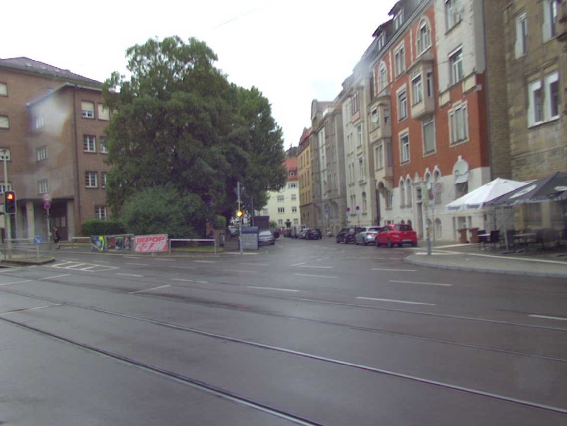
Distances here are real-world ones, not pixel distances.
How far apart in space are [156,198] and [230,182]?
755 centimetres

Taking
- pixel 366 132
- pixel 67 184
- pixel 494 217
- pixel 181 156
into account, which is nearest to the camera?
pixel 494 217

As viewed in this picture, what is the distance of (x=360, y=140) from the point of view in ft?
174

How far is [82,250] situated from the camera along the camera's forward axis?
3184cm

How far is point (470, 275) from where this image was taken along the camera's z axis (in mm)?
12705

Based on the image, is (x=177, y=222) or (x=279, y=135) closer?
(x=177, y=222)

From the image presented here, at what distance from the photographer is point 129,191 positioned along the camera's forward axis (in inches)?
1293

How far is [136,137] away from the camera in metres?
34.7

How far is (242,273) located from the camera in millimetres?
14623

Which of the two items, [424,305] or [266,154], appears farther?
[266,154]

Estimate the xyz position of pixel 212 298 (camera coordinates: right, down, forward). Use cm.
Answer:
(-142, 165, 964)

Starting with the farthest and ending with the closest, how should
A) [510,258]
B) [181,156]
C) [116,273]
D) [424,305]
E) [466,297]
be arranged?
[181,156]
[510,258]
[116,273]
[466,297]
[424,305]

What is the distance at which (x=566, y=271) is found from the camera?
1263 cm

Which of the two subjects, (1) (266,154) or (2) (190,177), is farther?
(1) (266,154)

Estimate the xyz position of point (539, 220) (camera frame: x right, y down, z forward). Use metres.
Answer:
(11.98, 0.35, 24.59)

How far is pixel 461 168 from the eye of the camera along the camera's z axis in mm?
30582

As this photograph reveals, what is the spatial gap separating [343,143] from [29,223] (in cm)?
3645

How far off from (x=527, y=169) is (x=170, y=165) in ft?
74.4

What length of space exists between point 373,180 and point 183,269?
123ft

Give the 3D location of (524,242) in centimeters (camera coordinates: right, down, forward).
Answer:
(1175, 141, 2560)

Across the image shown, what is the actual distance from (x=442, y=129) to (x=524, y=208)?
10.0 meters

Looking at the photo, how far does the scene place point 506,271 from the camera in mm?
13641

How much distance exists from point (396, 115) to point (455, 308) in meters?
36.3
